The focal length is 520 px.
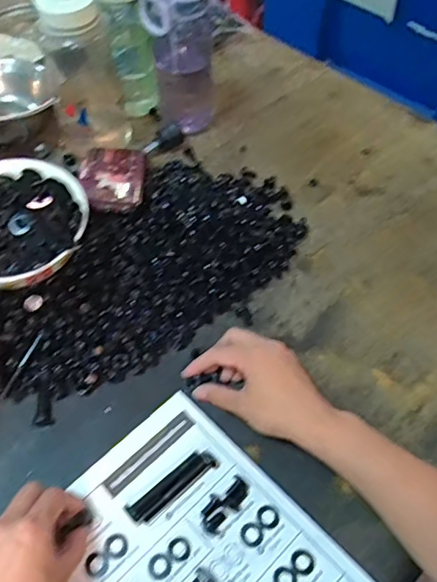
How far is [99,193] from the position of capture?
22.96 inches

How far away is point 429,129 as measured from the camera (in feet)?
2.419

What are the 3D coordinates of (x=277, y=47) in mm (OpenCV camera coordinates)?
(97, -401, 867)

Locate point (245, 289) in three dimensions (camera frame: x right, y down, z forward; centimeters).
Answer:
(3.0, -0.2, 58.0)

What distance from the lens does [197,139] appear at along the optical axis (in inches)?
29.22

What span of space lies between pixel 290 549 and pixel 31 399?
10.99 inches

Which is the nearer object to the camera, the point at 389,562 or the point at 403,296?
the point at 389,562

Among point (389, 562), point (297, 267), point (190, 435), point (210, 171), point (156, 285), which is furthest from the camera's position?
point (210, 171)

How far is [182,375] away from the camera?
51.8 cm

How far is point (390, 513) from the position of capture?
1.357 ft

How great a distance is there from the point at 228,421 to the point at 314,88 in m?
0.550

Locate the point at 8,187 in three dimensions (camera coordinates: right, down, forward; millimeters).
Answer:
(-198, -98, 491)

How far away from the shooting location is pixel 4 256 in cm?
44.7

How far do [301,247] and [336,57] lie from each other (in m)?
1.502

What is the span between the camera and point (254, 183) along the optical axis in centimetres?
68.4

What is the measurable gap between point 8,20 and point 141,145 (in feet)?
1.115

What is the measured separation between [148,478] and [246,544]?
10.3 centimetres

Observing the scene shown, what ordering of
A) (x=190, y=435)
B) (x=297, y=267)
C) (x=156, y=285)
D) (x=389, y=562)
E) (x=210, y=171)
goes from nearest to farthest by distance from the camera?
(x=389, y=562)
(x=190, y=435)
(x=156, y=285)
(x=297, y=267)
(x=210, y=171)

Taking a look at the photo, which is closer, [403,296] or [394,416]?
[394,416]

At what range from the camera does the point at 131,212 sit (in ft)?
1.915

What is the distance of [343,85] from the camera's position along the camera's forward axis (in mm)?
802

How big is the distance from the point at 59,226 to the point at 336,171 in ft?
1.292

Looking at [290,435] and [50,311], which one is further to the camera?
[50,311]
